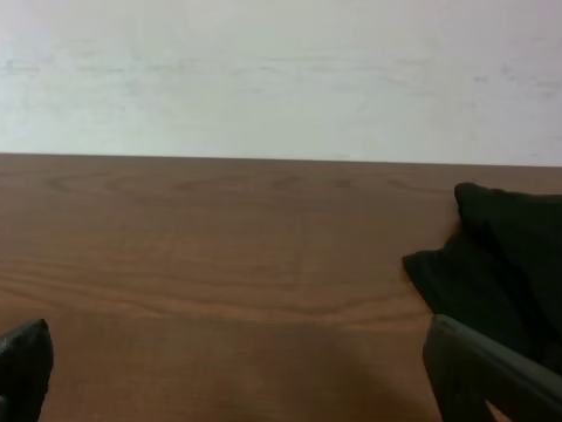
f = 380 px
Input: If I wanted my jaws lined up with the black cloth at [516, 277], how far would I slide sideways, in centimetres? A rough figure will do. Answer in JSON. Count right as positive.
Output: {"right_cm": 25}
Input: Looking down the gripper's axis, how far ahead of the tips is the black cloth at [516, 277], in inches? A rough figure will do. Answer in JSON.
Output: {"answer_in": 8}
